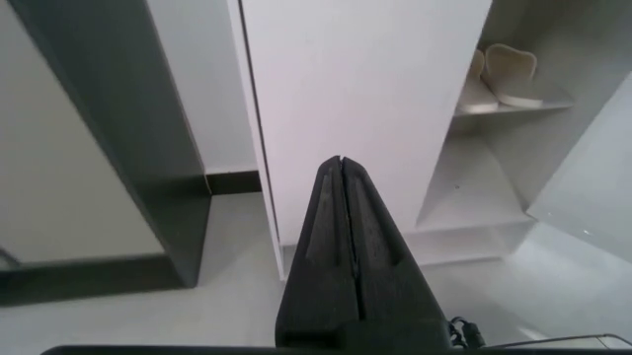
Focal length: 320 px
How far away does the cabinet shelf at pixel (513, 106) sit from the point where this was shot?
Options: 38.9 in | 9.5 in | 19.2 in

19.2 in

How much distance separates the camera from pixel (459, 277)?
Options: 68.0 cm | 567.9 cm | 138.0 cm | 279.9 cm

68.0 cm

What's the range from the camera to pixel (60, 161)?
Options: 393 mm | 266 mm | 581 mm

393 mm

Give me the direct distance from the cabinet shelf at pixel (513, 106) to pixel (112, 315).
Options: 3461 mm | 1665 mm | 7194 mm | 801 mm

801 mm

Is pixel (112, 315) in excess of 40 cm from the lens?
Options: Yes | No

Yes

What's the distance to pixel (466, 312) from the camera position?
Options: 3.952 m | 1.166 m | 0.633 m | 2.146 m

0.633 m

